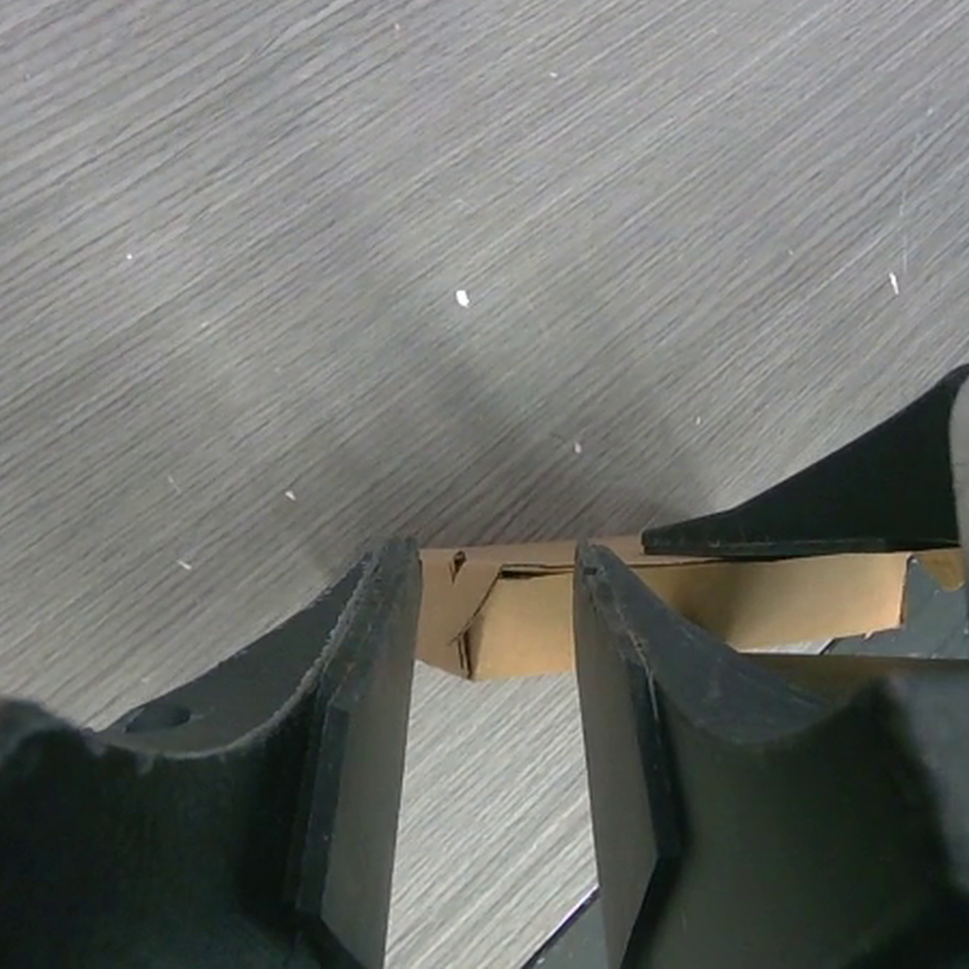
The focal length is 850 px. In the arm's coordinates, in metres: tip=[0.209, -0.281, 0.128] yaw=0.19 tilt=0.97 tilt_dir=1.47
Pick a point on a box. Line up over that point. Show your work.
Box: pixel (498, 601)
Where the gripper would land: (349, 528)
Error right in the picture ≈ 0.011 m
Error up in the picture ≈ -0.010 m
Picture right, in the arm's axes = (cos(yaw), sin(yaw)) = (cos(0.19), sin(0.19)) = (0.982, 0.189)
Picture up, in the arm's axes = (-sin(yaw), cos(yaw)) = (-0.189, 0.982)
Move = error right · picture right + error up · picture up = 0.011 · (0.982, 0.189) + (-0.010) · (-0.189, 0.982) = (0.013, -0.008) m
Target = tip + move = (0.209, -0.281) + (0.013, -0.008) = (0.222, -0.289) m
Distance to move = √(0.013² + (-0.008)²) = 0.015 m
Lined up before the move (within 0.02 m)? 0.015 < 0.02, so yes
